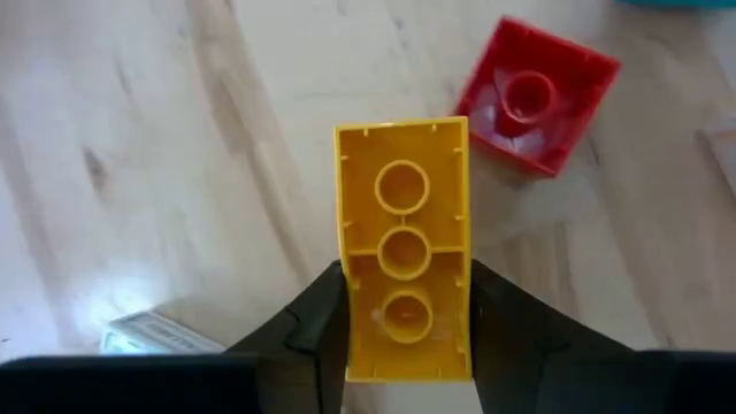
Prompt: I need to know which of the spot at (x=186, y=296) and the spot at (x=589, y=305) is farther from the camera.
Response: spot at (x=186, y=296)

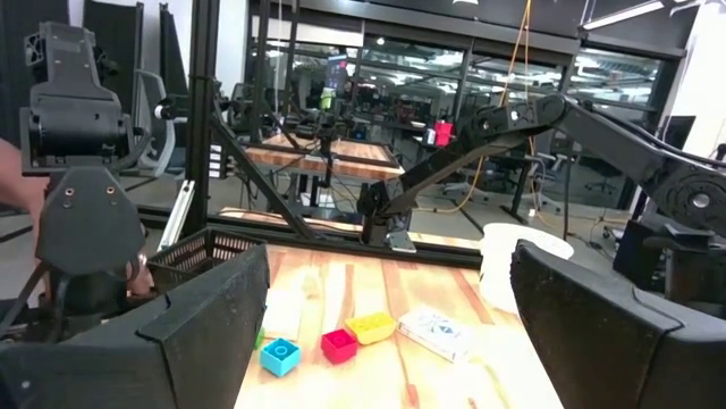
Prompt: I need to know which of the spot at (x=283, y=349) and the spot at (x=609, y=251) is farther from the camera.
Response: spot at (x=609, y=251)

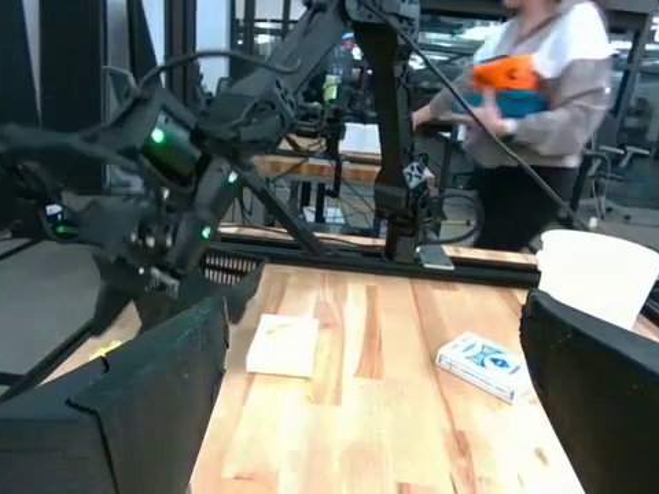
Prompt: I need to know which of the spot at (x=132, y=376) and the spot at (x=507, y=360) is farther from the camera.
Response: spot at (x=507, y=360)

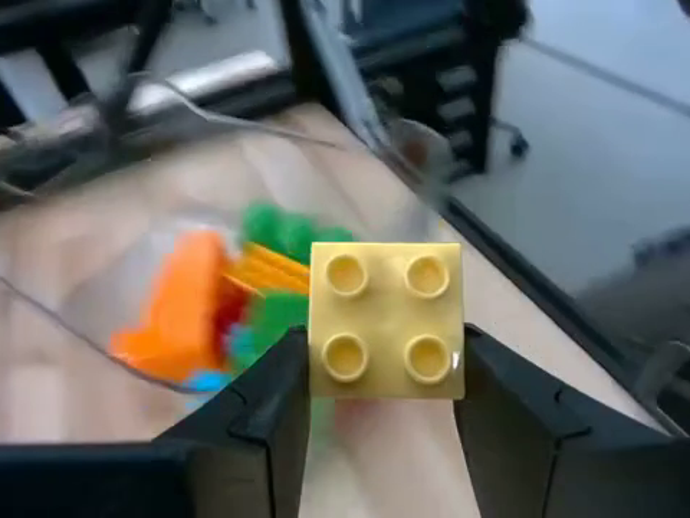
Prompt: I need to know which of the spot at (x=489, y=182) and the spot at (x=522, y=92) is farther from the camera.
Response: spot at (x=522, y=92)

